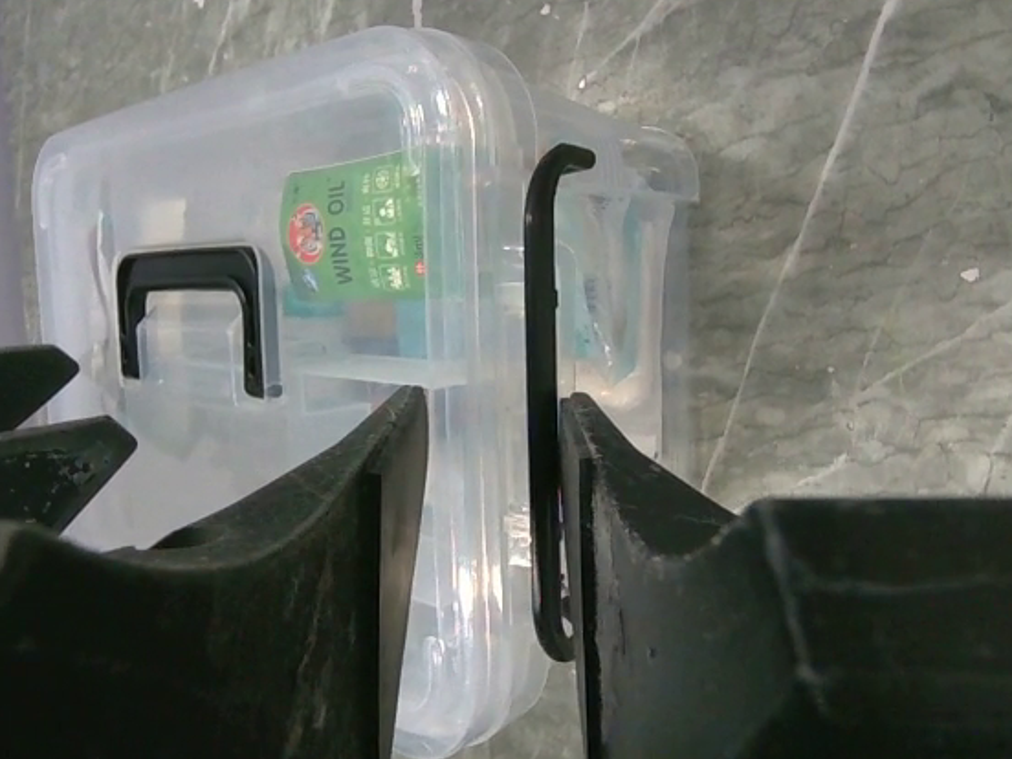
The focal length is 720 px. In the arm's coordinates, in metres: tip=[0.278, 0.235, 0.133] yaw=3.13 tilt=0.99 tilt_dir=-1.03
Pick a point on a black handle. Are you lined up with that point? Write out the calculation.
Black handle: pixel (230, 268)
Going straight down, the gripper lands at: (514, 399)
Gap right in the image ≈ -0.086 m
Gap up in the image ≈ 0.026 m
Image right, in the arm's axes = (cos(yaw), sin(yaw)) = (cos(3.13), sin(3.13)) = (-1.000, 0.012)
Image up, in the arm's axes = (-sin(yaw), cos(yaw)) = (-0.012, -1.000)
Move = gap right × image right + gap up × image up = -0.086 × (-1.000, 0.012) + 0.026 × (-0.012, -1.000) = (0.086, -0.027) m
New position = tip + move = (0.278, 0.235) + (0.086, -0.027) = (0.364, 0.208) m
Length of the move = √(0.086² + (-0.027)²) = 0.090 m
Lined up (within 0.02 m)? 0.090 ≥ 0.02, so no
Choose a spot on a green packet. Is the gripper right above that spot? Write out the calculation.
Green packet: pixel (352, 215)
Going straight down, the gripper lands at: (514, 399)
Gap right in the image ≈ -0.044 m
Gap up in the image ≈ 0.039 m
Image right, in the arm's axes = (cos(yaw), sin(yaw)) = (cos(3.13), sin(3.13)) = (-1.000, 0.012)
Image up, in the arm's axes = (-sin(yaw), cos(yaw)) = (-0.012, -1.000)
Move = gap right × image right + gap up × image up = -0.044 × (-1.000, 0.012) + 0.039 × (-0.012, -1.000) = (0.044, -0.040) m
New position = tip + move = (0.278, 0.235) + (0.044, -0.040) = (0.322, 0.195) m
Length of the move = √(0.044² + (-0.040)²) = 0.059 m
Lined up (within 0.02 m)? 0.059 ≥ 0.02, so no
